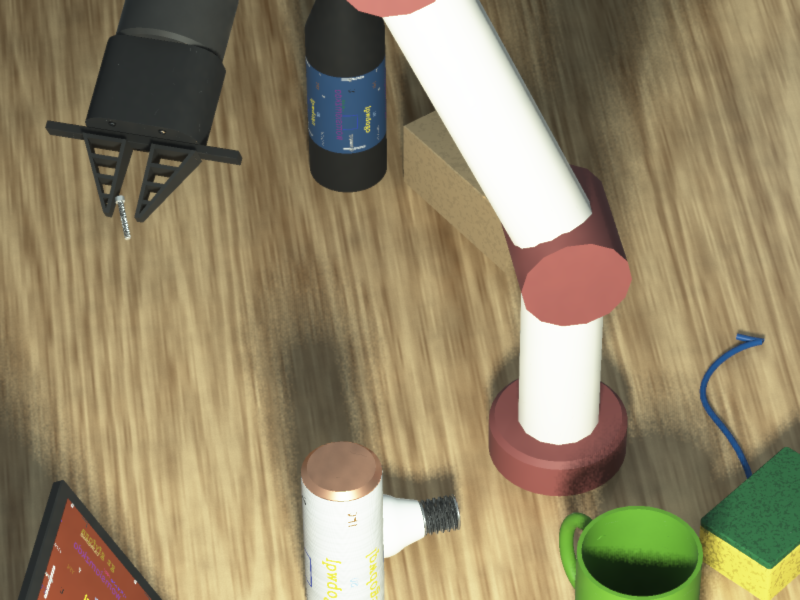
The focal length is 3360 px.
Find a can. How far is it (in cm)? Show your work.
Pixel: (343, 523)
Edge pixels: (303, 521), (382, 520)
Apparent size = √((382 - 303)² + (521 - 520)²) = 79 px
Actual size ≈ 5.2 cm
Distance from the camera = focal length · actual size / apparent size = 3360 · 5.2 / 79 = 221.2 cm
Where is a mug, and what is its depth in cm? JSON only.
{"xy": [632, 555], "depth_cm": 221.9}
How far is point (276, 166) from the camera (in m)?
2.597
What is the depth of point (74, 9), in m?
2.737
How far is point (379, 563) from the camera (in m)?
2.232
